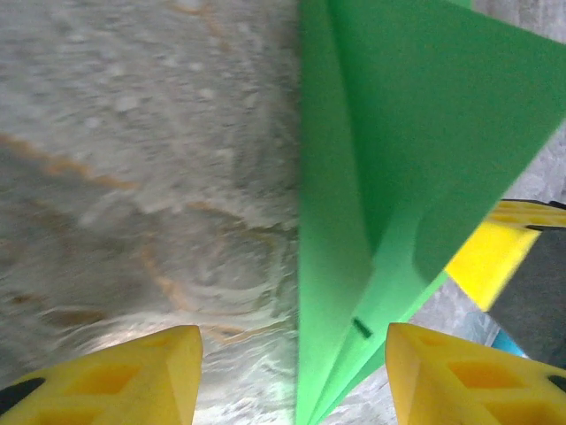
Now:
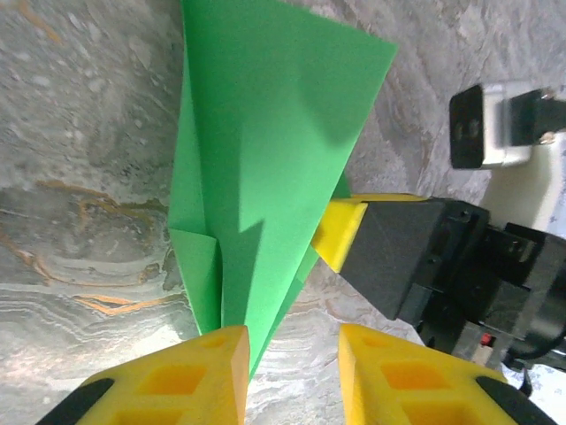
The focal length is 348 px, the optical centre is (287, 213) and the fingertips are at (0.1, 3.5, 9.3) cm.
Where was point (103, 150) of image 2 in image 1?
[245, 170]
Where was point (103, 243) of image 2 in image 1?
[231, 270]
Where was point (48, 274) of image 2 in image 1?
[181, 302]
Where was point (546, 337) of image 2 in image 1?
out of view
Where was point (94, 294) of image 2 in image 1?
[215, 323]
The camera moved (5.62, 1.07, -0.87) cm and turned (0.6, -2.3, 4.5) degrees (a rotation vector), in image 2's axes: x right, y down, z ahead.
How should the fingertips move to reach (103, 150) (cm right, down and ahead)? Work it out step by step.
Same point in image 1: (245, 170)
Lens distortion: small
Corrected for the turn = (245, 170) rotated by (-0.6, 2.3, -4.5) degrees = (256, 177)
Disparity in x = 256 - 103 = 153 px
Pixels from centre = 256 - 287 = -31 px
Depth = (focal length × move right - pixels from centre × move ahead) / disparity = (348 × 5.62 - (-31) × (-0.87)) / 153 = (1955.76 - 26.97) / 153 = 1928.79 / 153 = 12.6 cm
Right of the camera = (x - centre x) × depth / focal length = (103 - 287) × 12.6 / 348 = -6.7 cm
Down from the camera = (y - centre y) × depth / focal length = (150 - 213) × 12.6 / 348 = -2.3 cm
Offset = (right, down, depth) - fingertips = (-6.7, -2.3, 12.6) - (0.1, 3.5, 9.3) = (-6.8, -5.8, 3.3) cm
Would closing now pinch that exact spot? no
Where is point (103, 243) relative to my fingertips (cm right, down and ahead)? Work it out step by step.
Same point in image 1: (231, 270)
Lens distortion: small
Corrected for the turn = (231, 270) rotated by (-0.6, 2.3, -4.5) degrees = (250, 277)
Disparity in x = 250 - 103 = 147 px
Pixels from centre = 250 - 287 = -37 px
Depth = (focal length × move right - pixels from centre × move ahead) / disparity = (348 × 5.62 - (-37) × (-0.87)) / 147 = (1955.76 - 32.19) / 147 = 1923.57 / 147 = 13.1 cm
Right of the camera = (x - centre x) × depth / focal length = (103 - 287) × 13.1 / 348 = -6.9 cm
Down from the camera = (y - centre y) × depth / focal length = (243 - 213) × 13.1 / 348 = 1.1 cm
Offset = (right, down, depth) - fingertips = (-6.9, 1.1, 13.1) - (0.1, 3.5, 9.3) = (-7.0, -2.4, 3.8) cm
Would closing now pinch that exact spot? no
